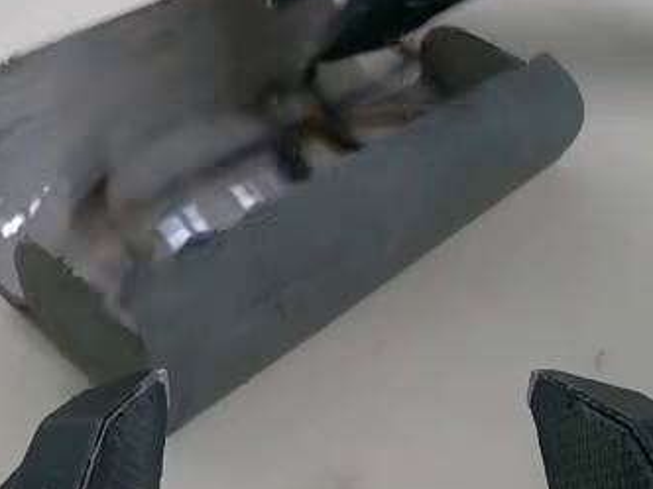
Depth estimate for the spot at pixel (61, 132), please. Answer: Around 8 inches.
Determine the distance from the spot at pixel (83, 344) to the spot at pixel (478, 140). Answer: Around 4 inches.
Is the spot at pixel (59, 226) nearer to the point the photo was taken from than the spot at pixel (83, 344)? Answer: No.
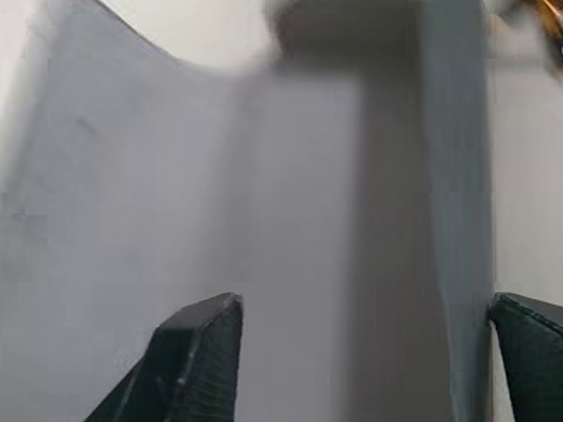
Depth estimate for the spot at pixel (465, 9), please. Answer: Around 5 inches.
Determine the distance from the spot at pixel (328, 249) to the spot at pixel (228, 375). Answer: Around 2 inches.
Is the spot at pixel (228, 375) nearer to the point the photo was taken from than the spot at pixel (359, 386)? Answer: Yes.
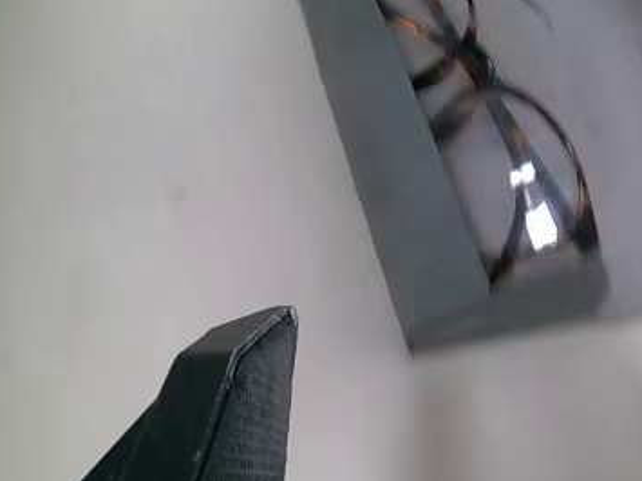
Depth estimate for the spot at pixel (438, 225), please. Answer: Around 7 inches.
Determine the distance from the spot at pixel (523, 458) to the spot at pixel (424, 183). Answer: Around 3 inches.
